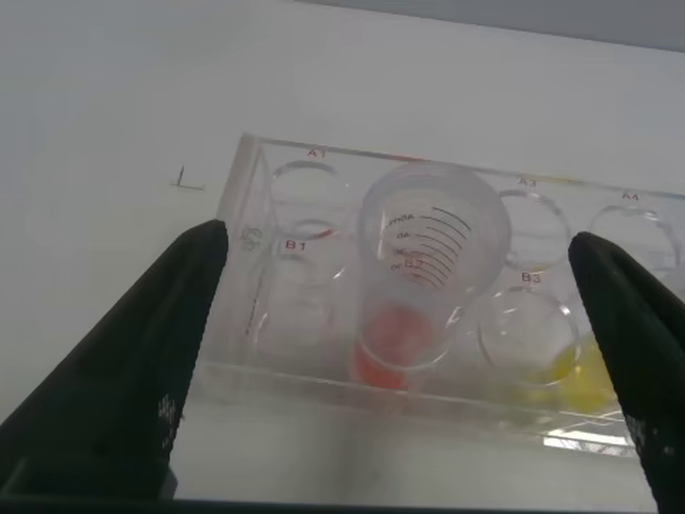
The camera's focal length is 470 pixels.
Q: i need the depth for the spot at 116,39
Measure in cm. Digits only.
A: 29.4
Q: Please identify which of the spot at 353,163 and the spot at 434,407 is nearest the camera.
A: spot at 434,407
Q: Tell me the distance from the camera to the yellow tube seen at 592,380. Measure in cm. Digits only.
A: 18.5
Q: Do you think the spot at 622,421 or the spot at 74,199 is closer to the camera?
A: spot at 622,421
Q: Give me the range from the camera to the spot at 381,397. Measure in cm. Digits only.
A: 19.3
